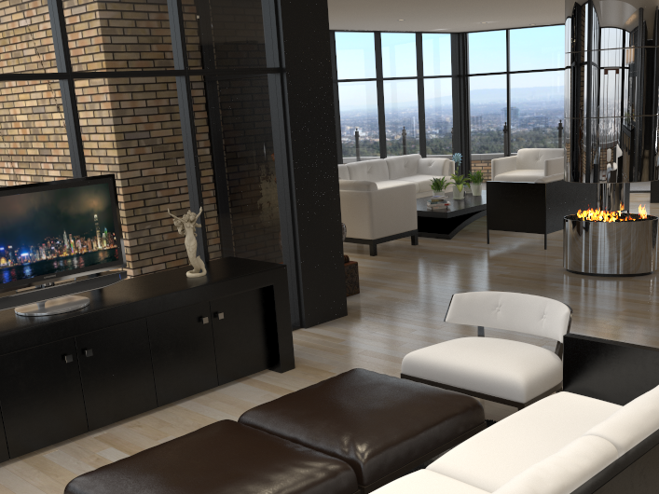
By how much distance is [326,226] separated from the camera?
6.76 metres

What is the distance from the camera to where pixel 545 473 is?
2159 mm

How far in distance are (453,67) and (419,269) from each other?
6.59 meters

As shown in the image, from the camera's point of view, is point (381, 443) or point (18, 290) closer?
point (381, 443)

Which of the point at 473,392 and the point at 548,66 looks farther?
the point at 548,66

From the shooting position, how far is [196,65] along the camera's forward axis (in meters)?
5.90

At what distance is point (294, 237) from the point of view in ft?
21.6

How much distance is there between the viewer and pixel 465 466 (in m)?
2.88

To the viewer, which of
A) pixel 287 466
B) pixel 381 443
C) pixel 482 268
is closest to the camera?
pixel 287 466

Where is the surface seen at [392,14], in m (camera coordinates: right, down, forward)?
(0.78, -2.82, 10.30)

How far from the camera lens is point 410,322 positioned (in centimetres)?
668

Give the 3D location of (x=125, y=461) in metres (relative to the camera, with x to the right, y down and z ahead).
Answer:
(-0.80, 0.85, 3.22)

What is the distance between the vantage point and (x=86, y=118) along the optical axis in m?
5.36

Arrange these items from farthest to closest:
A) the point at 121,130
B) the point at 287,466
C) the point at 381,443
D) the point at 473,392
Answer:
1. the point at 121,130
2. the point at 473,392
3. the point at 381,443
4. the point at 287,466

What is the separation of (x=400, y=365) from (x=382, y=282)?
2.60 meters

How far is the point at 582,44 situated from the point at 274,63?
298 cm

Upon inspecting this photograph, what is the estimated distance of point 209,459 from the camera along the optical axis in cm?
316

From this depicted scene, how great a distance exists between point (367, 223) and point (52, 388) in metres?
5.45

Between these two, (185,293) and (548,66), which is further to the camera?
(548,66)

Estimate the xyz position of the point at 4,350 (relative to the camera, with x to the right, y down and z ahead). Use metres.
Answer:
(-1.67, 0.54, 4.27)

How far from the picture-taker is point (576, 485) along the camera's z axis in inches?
85.2

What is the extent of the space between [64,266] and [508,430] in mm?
2824

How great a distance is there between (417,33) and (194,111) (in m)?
8.33
